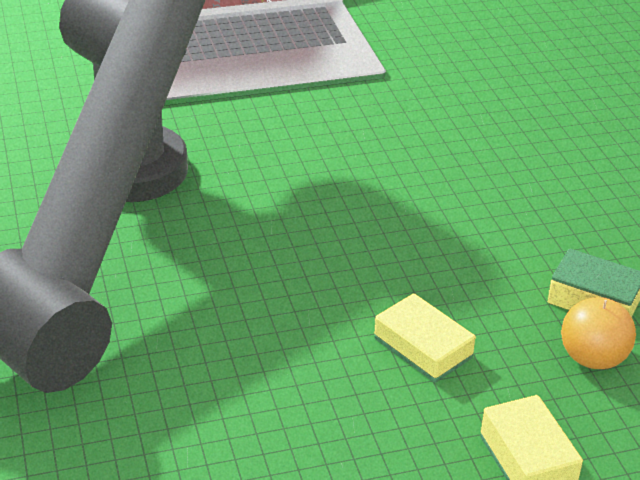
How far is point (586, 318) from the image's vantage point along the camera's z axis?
4.270ft

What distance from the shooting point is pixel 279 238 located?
1.50 m

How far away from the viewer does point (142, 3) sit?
138.8 centimetres

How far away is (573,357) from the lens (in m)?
1.32

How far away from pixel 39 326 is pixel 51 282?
55 millimetres

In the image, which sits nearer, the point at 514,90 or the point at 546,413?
the point at 546,413

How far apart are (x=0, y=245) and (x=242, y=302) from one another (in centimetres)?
29.7

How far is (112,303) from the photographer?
1395 millimetres

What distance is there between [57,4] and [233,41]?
299mm

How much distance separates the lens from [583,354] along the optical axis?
1.30m

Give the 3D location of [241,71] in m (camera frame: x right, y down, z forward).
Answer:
(-0.109, -0.234, 1.770)

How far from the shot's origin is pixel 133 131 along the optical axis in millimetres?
1324

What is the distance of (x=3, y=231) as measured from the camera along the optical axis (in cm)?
149.0

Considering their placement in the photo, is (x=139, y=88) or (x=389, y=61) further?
(x=389, y=61)

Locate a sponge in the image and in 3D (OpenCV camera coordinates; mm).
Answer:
(593, 281), at (297, 45, 1388)

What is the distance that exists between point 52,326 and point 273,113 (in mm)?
606

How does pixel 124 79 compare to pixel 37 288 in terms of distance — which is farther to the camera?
pixel 124 79

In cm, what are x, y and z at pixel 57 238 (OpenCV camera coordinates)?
(-25.7, -0.1, 124.9)
